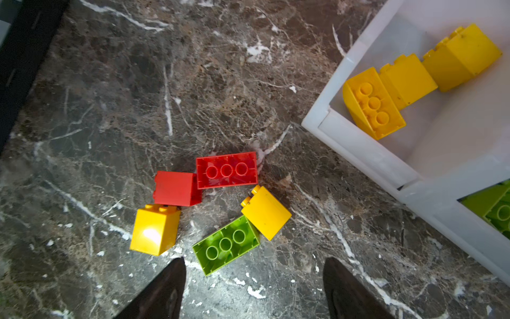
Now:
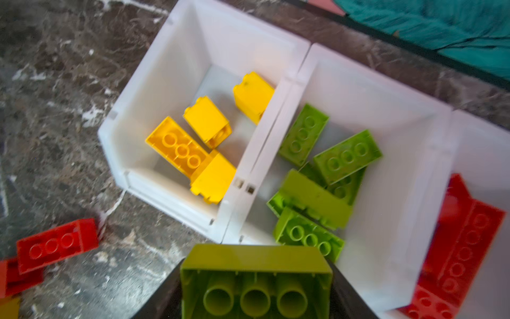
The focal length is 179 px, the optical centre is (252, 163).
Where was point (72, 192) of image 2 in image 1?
[232, 125]
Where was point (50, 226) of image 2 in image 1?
[210, 152]
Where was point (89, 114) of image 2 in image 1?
[254, 49]
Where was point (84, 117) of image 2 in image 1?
[248, 52]
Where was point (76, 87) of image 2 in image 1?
[243, 19]
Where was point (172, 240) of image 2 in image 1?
[329, 193]
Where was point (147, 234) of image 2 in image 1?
[304, 180]
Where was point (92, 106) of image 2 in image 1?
[257, 41]
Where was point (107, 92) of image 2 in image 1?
[274, 29]
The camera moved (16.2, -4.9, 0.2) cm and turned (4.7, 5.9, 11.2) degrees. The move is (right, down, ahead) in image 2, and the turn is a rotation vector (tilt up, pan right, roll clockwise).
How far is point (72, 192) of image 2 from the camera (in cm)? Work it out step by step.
Match in image 1: (232, 125)
Lens distortion: small
Corrected for the turn = (232, 125) rotated by (-4.7, -5.9, -11.2) degrees = (208, 146)
Shift in x = 208 - 72 = 136 px
Pixels from centre = 208 - 252 = -44 px
Depth = (focal length × move right - pixels from centre × move ahead) / shift = (179 × 16.2 - (-44) × 0.2) / 136 = (2899.8 - (-8.8)) / 136 = 2908.6 / 136 = 21.4 cm
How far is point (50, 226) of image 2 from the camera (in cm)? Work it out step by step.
Match in image 1: (210, 152)
Lens distortion: small
Corrected for the turn = (210, 152) rotated by (-4.7, -5.9, -11.2) degrees = (190, 177)
Shift in x = 190 - 50 = 140 px
Pixels from centre = 190 - 252 = -62 px
Depth = (focal length × move right - pixels from centre × move ahead) / shift = (179 × 16.2 - (-62) × 0.2) / 140 = (2899.8 - (-12.4)) / 140 = 2912.2 / 140 = 20.8 cm
